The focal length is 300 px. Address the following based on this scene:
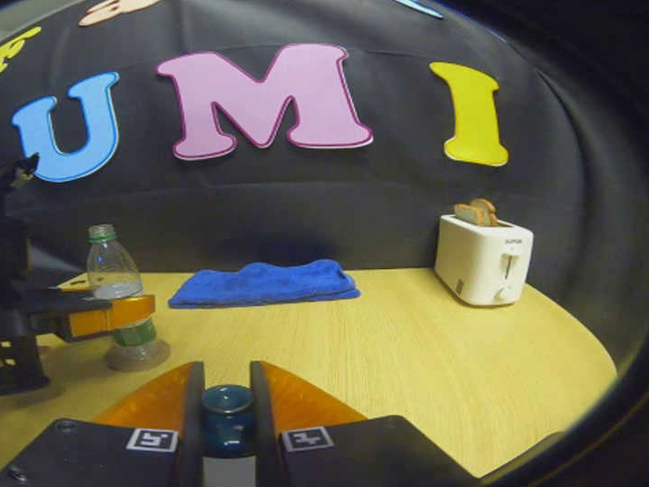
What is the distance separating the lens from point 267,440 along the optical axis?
0.07 metres

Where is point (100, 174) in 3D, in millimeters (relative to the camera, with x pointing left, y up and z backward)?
(471, 186, -479)

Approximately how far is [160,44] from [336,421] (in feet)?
2.35

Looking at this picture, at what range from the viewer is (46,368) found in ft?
0.79

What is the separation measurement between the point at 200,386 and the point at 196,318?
38.2cm

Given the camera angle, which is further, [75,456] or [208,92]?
[208,92]

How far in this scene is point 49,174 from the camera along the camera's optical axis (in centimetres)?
43.8

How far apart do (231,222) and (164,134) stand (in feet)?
0.82

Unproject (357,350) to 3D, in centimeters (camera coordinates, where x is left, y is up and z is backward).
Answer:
(-5.2, -15.8, -36.8)

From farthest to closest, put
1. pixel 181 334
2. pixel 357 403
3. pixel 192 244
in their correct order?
1. pixel 192 244
2. pixel 181 334
3. pixel 357 403

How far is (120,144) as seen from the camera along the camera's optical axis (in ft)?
1.53

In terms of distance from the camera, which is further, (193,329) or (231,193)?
(231,193)

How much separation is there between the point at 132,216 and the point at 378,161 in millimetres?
537

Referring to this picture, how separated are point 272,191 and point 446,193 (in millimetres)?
366

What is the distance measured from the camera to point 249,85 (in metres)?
0.47

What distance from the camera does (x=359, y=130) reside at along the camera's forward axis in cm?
51.9

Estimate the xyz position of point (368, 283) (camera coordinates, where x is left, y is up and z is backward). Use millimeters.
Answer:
(-91, -88, -583)

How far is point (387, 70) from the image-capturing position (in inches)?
18.93

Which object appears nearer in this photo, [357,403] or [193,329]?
[357,403]

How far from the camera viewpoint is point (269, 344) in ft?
1.24

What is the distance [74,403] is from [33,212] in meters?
0.64

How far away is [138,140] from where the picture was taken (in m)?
0.47

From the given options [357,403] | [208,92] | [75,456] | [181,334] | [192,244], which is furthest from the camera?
[192,244]
